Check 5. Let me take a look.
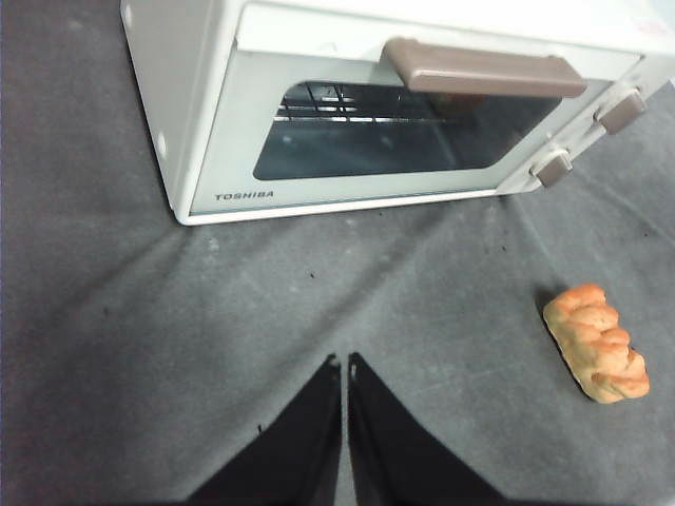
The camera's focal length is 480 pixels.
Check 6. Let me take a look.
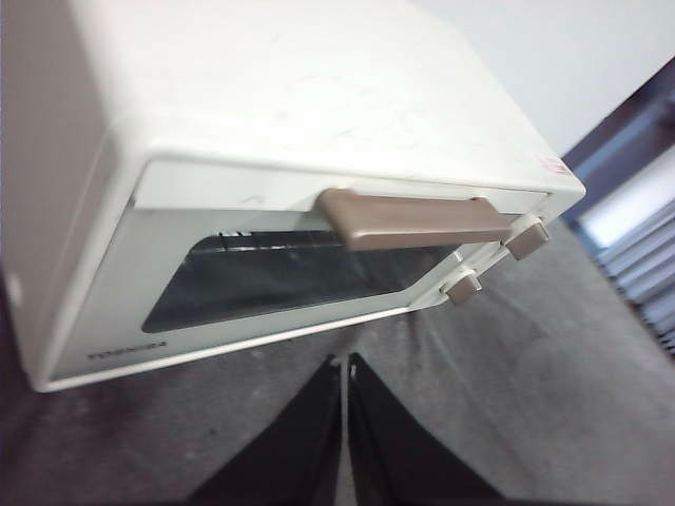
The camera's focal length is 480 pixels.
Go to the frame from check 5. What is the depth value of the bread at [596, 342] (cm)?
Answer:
Around 40.6 centimetres.
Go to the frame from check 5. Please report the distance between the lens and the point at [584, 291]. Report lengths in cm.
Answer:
Around 43.4 centimetres.
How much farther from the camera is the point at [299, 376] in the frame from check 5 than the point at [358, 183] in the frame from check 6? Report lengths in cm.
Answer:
12.5 centimetres.
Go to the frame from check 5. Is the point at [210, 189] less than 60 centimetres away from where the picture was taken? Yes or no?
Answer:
Yes.
